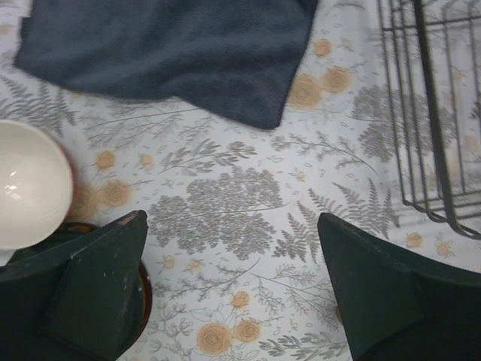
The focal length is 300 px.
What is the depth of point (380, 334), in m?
0.09
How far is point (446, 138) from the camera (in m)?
0.35
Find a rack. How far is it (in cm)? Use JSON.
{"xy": [443, 154], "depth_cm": 22.9}
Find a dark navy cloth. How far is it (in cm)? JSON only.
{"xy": [224, 56], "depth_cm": 30.7}
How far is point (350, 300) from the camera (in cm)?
11.0
